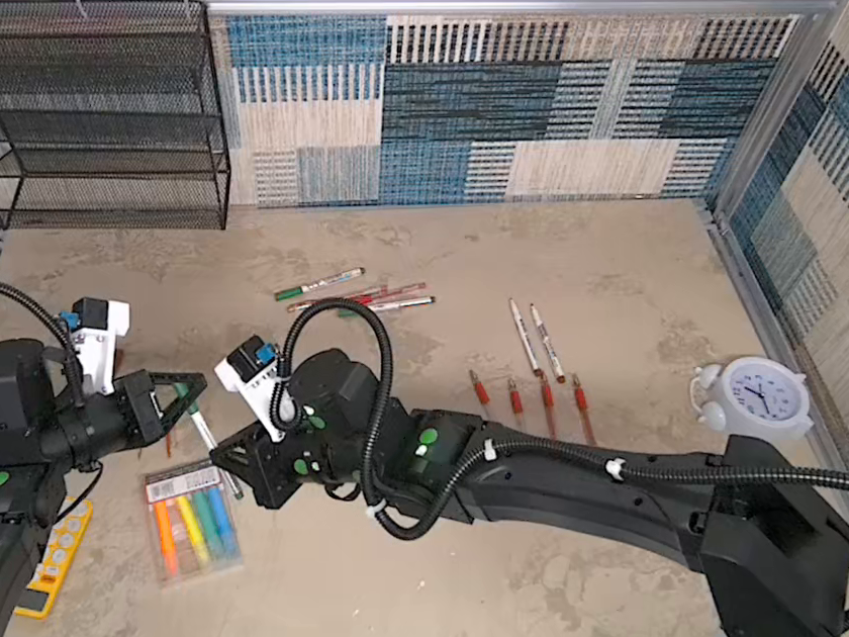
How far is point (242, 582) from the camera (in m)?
0.87
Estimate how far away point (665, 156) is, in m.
1.20
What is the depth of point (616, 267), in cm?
114.9
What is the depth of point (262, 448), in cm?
68.4
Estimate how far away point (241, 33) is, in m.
1.03
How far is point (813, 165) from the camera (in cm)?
103.4
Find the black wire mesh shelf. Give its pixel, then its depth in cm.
(69, 114), 111.3 cm
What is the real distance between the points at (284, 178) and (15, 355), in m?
0.65
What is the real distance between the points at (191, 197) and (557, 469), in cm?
84.0
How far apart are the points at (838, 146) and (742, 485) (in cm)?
67.5
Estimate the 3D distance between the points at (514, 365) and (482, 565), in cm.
27.8
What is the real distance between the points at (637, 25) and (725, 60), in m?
0.15
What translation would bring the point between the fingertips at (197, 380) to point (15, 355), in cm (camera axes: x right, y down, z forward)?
-12.2, -4.0, -15.6
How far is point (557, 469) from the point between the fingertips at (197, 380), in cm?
38.4
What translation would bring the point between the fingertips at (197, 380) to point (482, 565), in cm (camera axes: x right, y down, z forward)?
31.0, 22.3, 9.2
